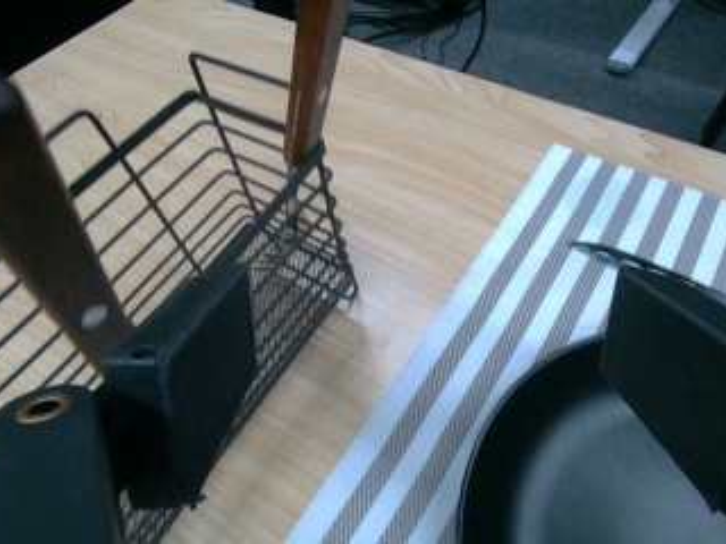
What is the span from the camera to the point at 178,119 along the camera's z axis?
42.7 centimetres

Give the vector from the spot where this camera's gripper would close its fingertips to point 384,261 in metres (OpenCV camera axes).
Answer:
(0.001, -0.013, 0.207)

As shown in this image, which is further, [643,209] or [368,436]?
[643,209]

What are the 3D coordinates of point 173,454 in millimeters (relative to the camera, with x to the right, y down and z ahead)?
(-26, 25, 67)

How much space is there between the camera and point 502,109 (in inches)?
15.32

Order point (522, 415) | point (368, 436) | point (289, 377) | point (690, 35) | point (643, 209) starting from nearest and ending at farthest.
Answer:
point (522, 415), point (368, 436), point (289, 377), point (643, 209), point (690, 35)

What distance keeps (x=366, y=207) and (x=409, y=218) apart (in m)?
0.033

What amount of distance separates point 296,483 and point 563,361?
0.148 m

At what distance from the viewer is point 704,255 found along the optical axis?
29.4 cm

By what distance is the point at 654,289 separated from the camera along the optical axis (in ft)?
0.267

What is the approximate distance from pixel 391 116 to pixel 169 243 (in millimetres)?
197

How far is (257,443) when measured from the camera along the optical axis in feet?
0.864

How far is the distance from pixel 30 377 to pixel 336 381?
18.6cm

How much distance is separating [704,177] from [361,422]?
284 mm

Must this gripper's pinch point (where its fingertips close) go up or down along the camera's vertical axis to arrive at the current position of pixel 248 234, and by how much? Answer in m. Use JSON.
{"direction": "up", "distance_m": 0.020}

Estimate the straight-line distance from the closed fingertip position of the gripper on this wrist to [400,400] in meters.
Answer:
0.167

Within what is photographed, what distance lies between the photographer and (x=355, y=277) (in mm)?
286

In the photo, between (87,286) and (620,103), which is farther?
(620,103)

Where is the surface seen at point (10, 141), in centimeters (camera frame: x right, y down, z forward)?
(-5.3, -2.0, 7.5)

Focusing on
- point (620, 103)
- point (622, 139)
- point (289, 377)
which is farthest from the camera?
point (620, 103)

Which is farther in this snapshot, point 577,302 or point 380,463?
point 577,302

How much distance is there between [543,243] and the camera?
0.313 metres

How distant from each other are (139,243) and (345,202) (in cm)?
14.8

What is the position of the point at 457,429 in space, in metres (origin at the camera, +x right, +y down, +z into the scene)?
(0.049, 0.082, 0.254)

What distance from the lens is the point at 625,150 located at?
1.150ft

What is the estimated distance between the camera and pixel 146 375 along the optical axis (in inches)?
2.49

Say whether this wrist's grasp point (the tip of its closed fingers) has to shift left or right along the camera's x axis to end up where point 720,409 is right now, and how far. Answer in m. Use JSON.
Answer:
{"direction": "right", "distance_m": 0.037}
